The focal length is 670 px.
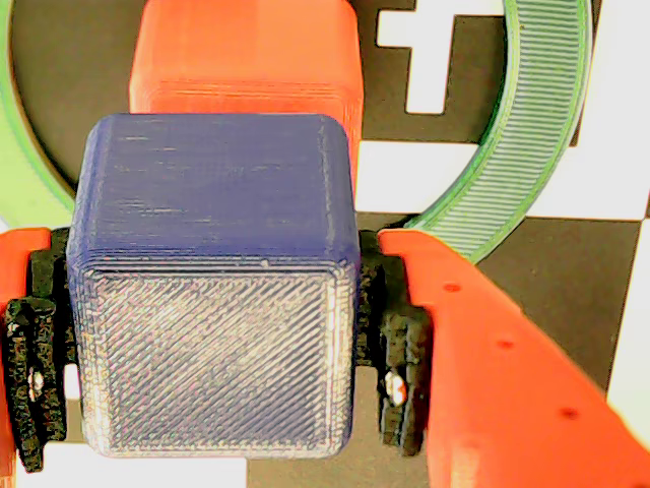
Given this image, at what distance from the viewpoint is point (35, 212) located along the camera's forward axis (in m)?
0.09

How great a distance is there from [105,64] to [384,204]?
0.04 meters

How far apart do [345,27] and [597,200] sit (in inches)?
1.68

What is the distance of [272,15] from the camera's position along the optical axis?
2.69 inches

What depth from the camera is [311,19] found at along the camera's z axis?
69 mm

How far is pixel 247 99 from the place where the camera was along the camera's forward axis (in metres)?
0.06

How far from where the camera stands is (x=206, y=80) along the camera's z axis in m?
0.06

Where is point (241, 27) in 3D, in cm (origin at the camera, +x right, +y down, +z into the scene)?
(-1.1, -2.2, 6.7)

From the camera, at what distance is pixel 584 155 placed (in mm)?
86

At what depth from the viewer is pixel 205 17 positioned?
2.64 inches

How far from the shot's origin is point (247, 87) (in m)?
0.06

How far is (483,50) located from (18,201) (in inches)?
2.49

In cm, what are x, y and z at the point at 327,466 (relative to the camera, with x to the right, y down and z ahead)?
(-0.3, 3.7, 10.9)

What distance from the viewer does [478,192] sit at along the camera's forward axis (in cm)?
8.7

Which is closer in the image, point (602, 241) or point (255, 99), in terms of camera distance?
point (255, 99)

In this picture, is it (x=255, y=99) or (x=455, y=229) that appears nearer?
(x=255, y=99)

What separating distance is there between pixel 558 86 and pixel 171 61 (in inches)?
1.83

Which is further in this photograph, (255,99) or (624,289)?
(624,289)

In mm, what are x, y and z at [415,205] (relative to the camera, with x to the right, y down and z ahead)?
(9, -5, 89)
